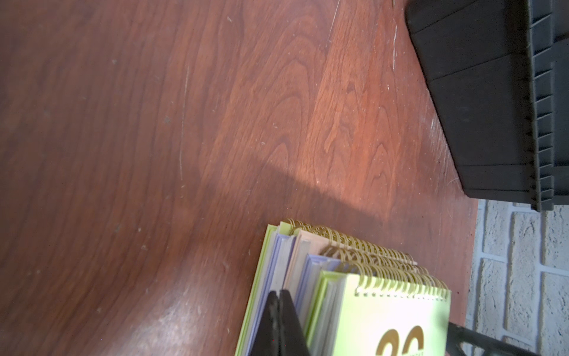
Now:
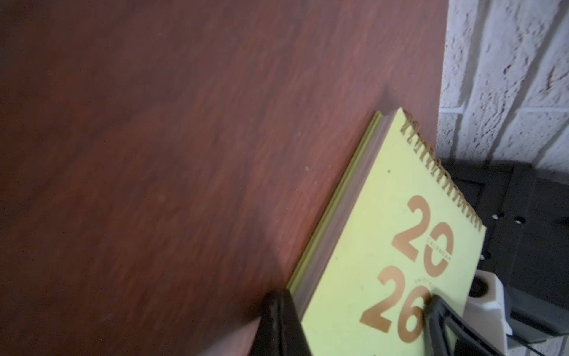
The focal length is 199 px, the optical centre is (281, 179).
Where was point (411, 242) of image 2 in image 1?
out of view
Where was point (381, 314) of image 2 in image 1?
out of view
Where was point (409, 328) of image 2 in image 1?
out of view
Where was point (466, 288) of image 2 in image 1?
out of view
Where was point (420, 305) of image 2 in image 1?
out of view
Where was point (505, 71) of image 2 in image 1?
out of view
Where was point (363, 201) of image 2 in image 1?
out of view
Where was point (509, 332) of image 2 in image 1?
out of view
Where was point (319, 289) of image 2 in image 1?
out of view
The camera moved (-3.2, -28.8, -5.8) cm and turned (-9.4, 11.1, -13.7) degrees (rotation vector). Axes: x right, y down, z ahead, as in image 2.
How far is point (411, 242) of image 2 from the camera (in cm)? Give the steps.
In image 1: out of view, so can't triangulate
Depth by eye ≈ 12.4 cm
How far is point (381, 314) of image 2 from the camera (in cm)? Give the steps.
In image 1: out of view, so can't triangulate
Depth by eye ≈ 11.8 cm
